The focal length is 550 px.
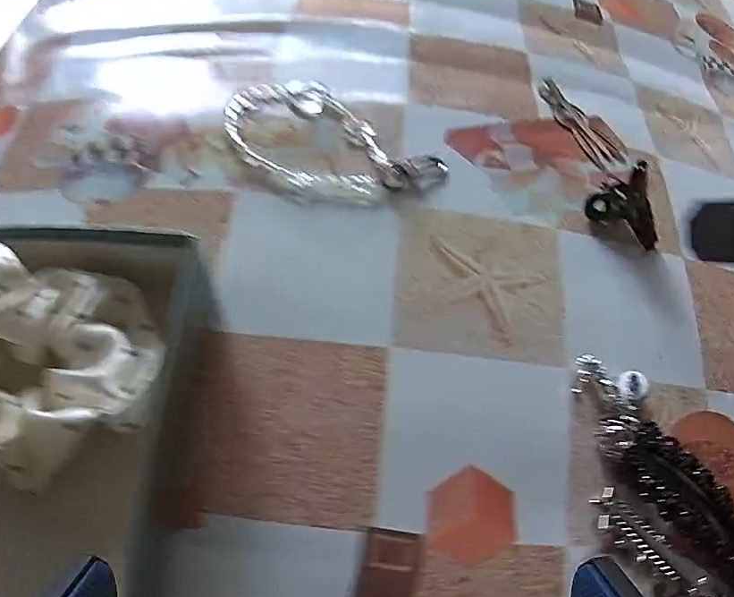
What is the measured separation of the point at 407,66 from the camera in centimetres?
26.8

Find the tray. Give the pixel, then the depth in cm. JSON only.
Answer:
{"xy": [159, 417], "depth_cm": 14.3}

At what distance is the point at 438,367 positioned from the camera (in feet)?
0.624

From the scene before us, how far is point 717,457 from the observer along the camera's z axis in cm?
18.1

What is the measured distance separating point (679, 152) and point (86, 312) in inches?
11.44

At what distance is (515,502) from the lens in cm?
16.9

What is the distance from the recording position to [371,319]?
19.7cm

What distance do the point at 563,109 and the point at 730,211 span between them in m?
0.149

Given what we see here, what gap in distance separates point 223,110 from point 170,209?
0.201 feet

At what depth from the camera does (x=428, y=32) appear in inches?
11.19

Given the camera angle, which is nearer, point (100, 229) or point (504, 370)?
point (100, 229)

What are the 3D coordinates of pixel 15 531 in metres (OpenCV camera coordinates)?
(-0.119, 0.073, 0.146)

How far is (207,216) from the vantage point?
0.216m

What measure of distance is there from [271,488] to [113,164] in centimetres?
16.2

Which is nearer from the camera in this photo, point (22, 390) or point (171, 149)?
point (22, 390)

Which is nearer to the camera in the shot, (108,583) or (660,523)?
(108,583)

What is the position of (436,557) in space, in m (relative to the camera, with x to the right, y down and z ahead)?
(0.023, 0.080, 0.159)

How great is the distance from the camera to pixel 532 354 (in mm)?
195
